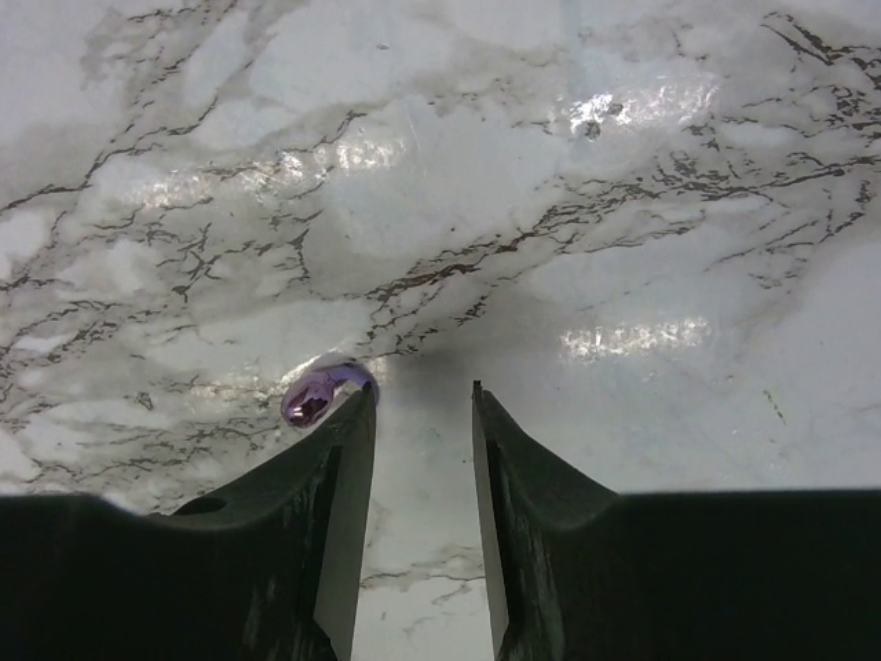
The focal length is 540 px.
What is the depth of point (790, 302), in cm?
15.3
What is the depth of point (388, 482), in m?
0.183
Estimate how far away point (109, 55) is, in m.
0.148
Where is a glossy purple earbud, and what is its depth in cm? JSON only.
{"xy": [307, 400], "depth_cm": 16.6}
